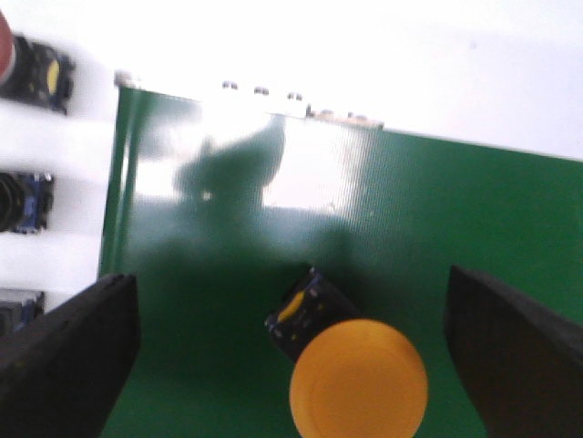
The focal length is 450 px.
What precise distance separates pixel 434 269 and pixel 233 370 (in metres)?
0.098

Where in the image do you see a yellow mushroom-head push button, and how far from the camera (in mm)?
(355, 378), 108 mm

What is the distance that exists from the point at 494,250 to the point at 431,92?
0.357 feet

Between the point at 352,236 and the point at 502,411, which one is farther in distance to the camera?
the point at 352,236

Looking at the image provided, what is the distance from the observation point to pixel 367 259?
19.8cm

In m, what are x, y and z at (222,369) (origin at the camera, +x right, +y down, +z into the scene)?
(-0.030, 0.072, 0.192)

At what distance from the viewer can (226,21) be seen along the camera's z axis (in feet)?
0.830

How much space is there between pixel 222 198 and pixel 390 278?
82mm

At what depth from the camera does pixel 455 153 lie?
198 millimetres

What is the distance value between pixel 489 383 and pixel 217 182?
0.413ft

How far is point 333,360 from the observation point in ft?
0.355

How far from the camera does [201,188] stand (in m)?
0.187

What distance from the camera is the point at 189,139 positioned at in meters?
0.185

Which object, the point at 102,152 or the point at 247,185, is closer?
the point at 247,185

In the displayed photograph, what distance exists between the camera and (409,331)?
20.1cm

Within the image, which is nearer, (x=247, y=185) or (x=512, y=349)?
(x=512, y=349)

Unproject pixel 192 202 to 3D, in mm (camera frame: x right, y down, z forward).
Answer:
(-42, 1, 187)

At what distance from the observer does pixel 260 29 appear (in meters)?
0.255
